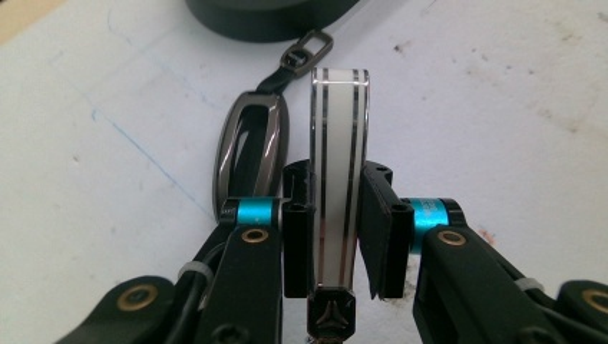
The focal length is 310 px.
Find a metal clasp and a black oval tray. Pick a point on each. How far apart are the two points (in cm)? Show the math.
Metal clasp: at (311, 49), depth ≈ 22.3 cm
Black oval tray: at (264, 22), depth ≈ 21.0 cm
Offset across the image ≈ 3.5 cm
Depth offset = 22.3 - 21.0 = 1.3 cm
Straight-line distance = √(offset across the image² + depth offset²) = √(3.5² + 1.3²) = 3.7 cm
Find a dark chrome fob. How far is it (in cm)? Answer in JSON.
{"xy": [251, 148], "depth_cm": 18.3}
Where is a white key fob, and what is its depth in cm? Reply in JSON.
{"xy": [340, 108], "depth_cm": 9.0}
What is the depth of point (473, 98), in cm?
20.2
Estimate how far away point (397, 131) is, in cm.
19.6
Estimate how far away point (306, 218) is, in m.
0.079
